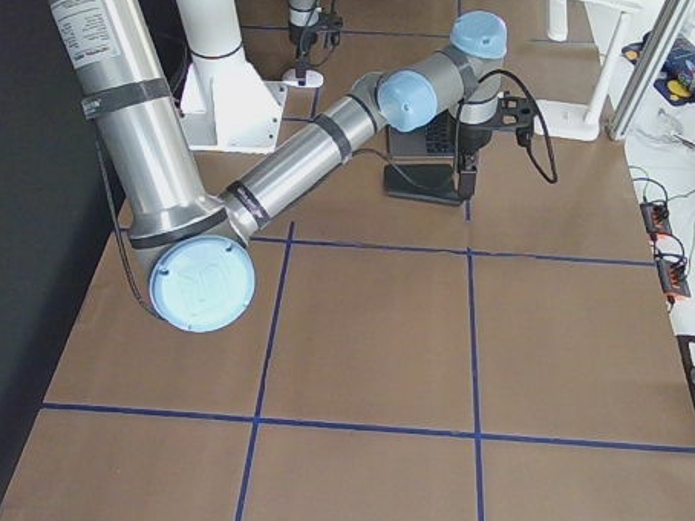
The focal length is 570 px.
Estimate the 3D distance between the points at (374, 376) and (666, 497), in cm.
53.4
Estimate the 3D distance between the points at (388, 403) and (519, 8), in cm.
137.4
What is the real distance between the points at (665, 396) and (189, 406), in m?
0.880
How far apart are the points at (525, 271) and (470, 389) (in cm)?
30.3
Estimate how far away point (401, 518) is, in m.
0.928
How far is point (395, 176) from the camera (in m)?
1.351
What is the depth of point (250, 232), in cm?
81.9
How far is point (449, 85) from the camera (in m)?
0.758
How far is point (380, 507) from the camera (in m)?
0.937
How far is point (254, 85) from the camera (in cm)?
139.2
